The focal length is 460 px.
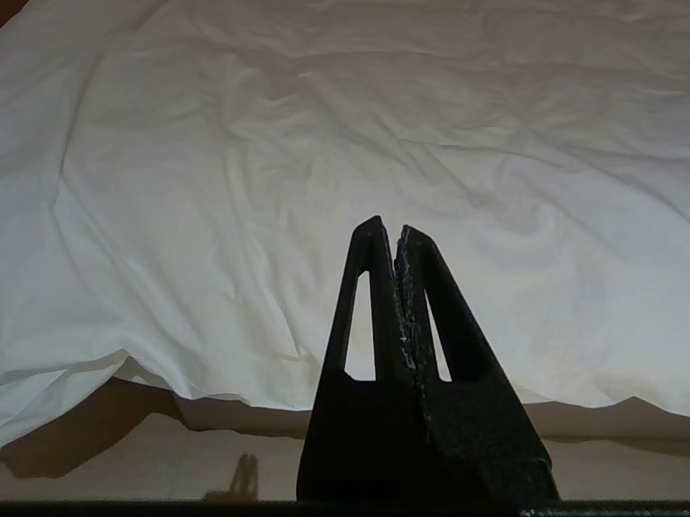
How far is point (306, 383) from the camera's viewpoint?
0.515 meters

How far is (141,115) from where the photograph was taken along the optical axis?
52.3 cm

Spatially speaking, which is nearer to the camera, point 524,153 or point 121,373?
point 524,153

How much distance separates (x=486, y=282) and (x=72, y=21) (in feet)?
2.192

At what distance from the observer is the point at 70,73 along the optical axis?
1.923ft

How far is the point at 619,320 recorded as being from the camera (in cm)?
44.6

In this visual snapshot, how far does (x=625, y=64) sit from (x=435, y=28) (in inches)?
12.05

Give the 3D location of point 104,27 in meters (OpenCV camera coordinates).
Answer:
(-0.351, -0.338, 0.688)

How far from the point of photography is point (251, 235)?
46.6 centimetres

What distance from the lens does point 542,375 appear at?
479 mm

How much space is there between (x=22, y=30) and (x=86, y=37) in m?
0.073

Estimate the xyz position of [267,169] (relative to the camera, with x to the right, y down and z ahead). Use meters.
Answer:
(-0.079, -0.092, 0.483)

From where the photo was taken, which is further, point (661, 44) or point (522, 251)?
point (661, 44)

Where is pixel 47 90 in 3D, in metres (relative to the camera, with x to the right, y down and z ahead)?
(-0.348, -0.197, 0.553)

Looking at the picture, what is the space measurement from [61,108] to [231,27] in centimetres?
32.1

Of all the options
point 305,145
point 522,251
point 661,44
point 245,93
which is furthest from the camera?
point 661,44

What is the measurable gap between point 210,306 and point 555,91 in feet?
1.636

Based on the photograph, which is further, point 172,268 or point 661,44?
point 661,44

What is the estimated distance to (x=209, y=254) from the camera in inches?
18.39

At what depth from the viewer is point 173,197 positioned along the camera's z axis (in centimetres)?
47.1

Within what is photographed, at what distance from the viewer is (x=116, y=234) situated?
467mm

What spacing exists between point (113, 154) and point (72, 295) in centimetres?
14.9

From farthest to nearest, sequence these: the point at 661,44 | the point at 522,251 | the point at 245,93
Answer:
the point at 661,44 > the point at 245,93 > the point at 522,251
